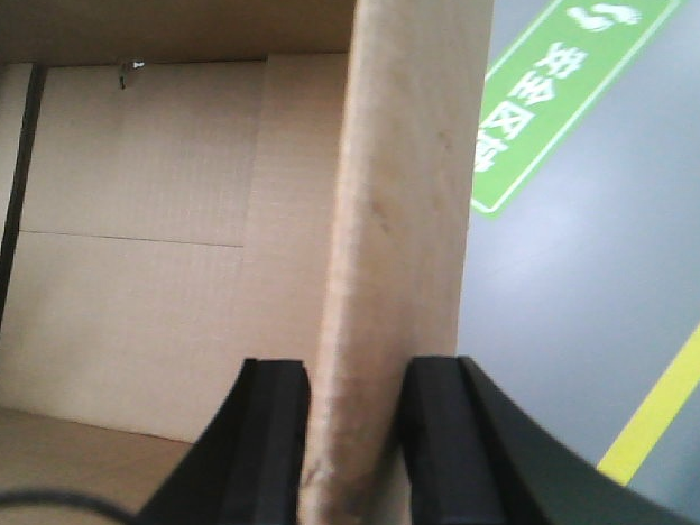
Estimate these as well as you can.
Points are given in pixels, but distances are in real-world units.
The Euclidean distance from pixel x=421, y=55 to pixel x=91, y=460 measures 32.0 cm.
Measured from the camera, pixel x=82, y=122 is 40.8 cm away.
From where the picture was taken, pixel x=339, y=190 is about 10.1 cm away.
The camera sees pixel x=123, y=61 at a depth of 34.8 cm.
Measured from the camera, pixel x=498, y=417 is 9.0 cm away.
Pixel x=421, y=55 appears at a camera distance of 10.8 cm.
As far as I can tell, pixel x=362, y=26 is 10.6 cm from the camera.
